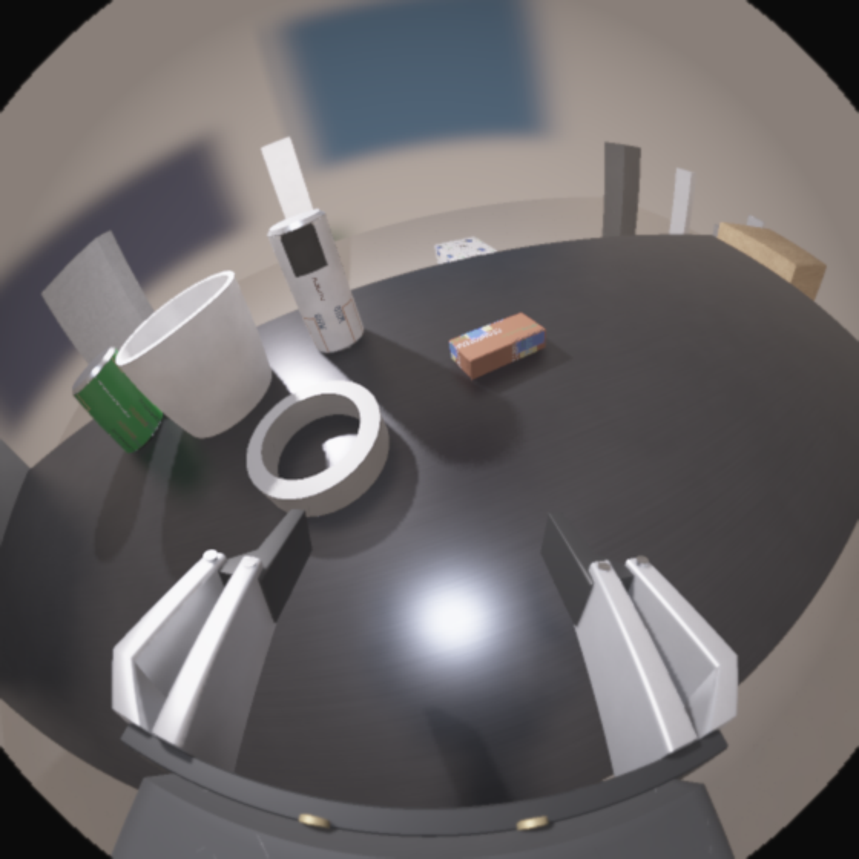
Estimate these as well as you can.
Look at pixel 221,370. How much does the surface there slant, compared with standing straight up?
6 degrees
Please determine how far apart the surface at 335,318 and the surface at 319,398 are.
8.8 centimetres
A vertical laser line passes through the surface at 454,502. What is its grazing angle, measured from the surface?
90 degrees
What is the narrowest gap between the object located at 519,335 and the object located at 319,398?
7.5 centimetres
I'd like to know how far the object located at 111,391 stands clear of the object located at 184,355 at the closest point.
3.7 centimetres
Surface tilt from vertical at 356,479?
1 degree
